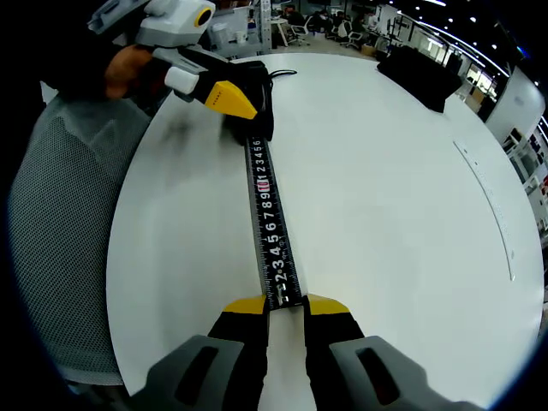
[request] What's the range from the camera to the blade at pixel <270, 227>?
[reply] 0.140 m.
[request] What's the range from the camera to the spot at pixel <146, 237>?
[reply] 0.151 m.
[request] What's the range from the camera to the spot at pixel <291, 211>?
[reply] 0.159 m.
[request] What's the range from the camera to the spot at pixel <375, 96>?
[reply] 0.265 m.
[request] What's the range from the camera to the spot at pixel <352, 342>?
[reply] 0.054 m.
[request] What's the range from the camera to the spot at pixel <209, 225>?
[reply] 0.155 m.
